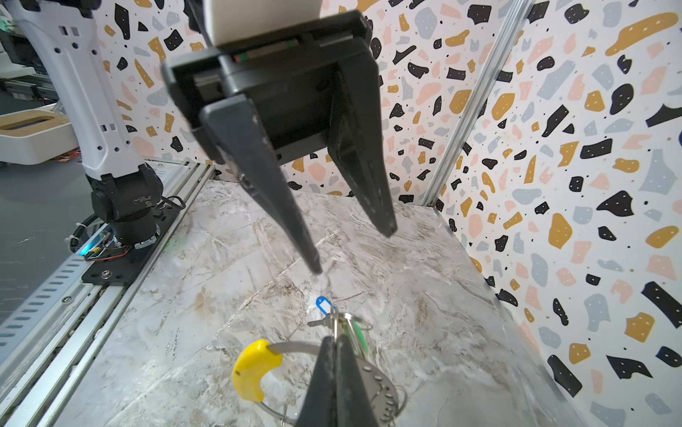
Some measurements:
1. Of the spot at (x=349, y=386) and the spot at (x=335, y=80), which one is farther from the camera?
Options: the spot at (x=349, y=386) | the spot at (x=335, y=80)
the spot at (x=335, y=80)
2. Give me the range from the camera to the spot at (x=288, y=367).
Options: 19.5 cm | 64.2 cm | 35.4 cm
35.4 cm
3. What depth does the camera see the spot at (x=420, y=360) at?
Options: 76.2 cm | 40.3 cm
40.3 cm
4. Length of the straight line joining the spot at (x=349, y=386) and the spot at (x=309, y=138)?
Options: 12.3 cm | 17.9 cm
12.3 cm
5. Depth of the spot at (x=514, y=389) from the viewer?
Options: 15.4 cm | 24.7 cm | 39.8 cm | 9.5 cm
39.8 cm
